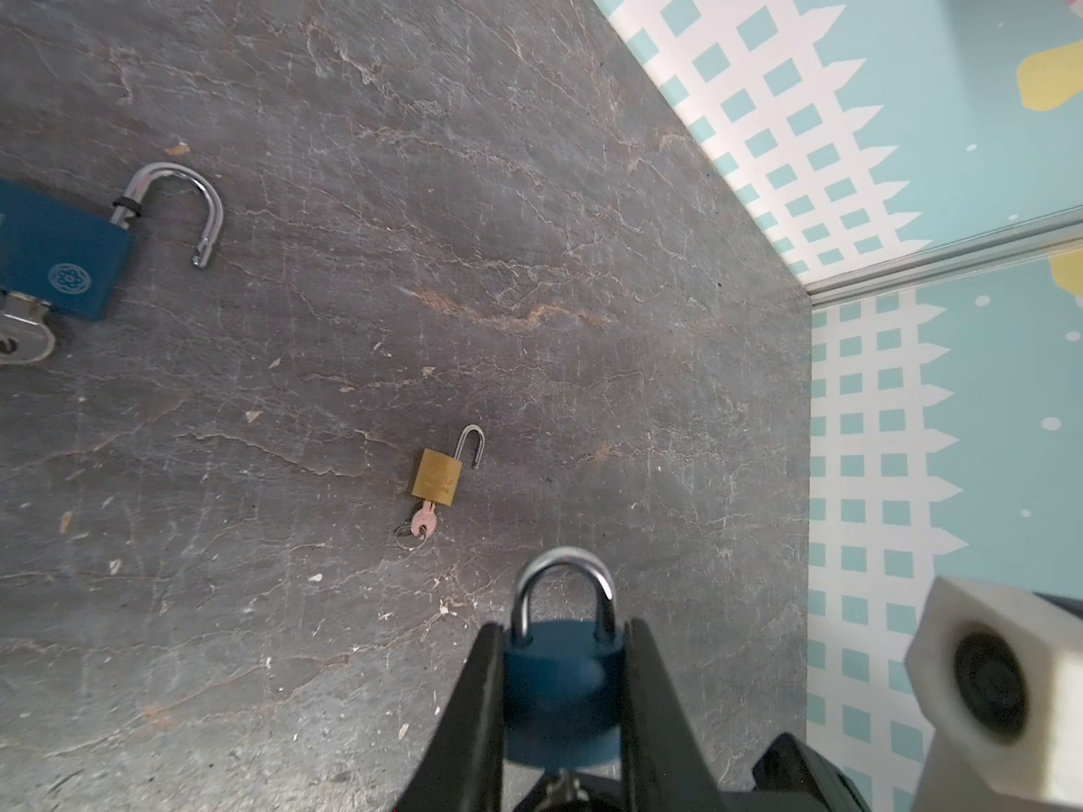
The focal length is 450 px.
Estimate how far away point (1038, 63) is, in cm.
43.4
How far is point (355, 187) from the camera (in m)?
0.248
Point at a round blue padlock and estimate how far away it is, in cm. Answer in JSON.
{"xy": [564, 658], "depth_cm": 8.0}
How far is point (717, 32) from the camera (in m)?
0.463
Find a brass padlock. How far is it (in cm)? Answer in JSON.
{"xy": [442, 469], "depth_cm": 25.3}
